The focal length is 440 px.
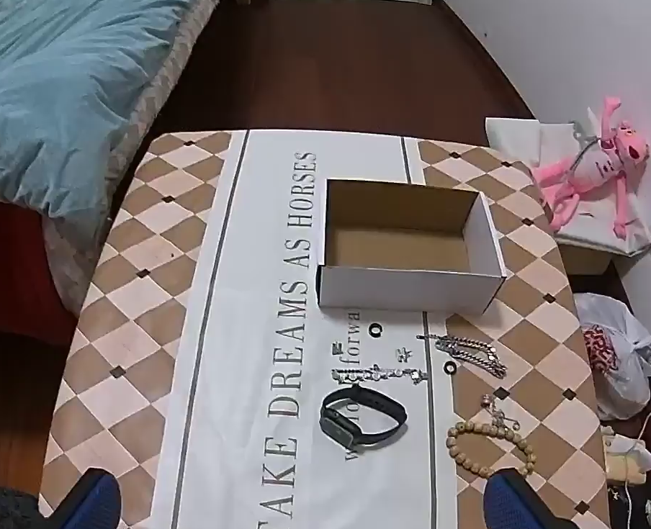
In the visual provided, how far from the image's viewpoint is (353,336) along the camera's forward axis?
433mm

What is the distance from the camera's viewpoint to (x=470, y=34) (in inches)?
73.41

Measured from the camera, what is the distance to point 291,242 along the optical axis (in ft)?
1.65

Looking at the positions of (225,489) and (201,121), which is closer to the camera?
(225,489)

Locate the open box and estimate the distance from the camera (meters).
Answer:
(408,246), 0.505 meters

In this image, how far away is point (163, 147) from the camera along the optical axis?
61.0cm

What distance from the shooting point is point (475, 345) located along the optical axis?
431 millimetres

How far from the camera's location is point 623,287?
95.6 cm

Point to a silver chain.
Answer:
(469,350)

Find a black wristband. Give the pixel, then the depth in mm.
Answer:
(363, 417), 382 mm

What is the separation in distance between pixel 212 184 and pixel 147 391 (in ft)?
0.94

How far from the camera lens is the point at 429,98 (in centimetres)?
155.9

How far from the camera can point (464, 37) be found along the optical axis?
1932 millimetres

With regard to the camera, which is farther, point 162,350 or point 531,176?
point 531,176

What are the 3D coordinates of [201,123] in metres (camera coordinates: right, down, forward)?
(-0.407, -0.489, 1.404)

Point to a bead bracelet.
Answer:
[491,448]

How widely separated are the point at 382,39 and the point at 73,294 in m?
1.81

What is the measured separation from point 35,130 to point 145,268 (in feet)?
0.79

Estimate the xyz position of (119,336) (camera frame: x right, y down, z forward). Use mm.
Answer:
(-215, 69, 420)

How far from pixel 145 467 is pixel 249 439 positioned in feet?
0.33

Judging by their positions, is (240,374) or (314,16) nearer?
(240,374)
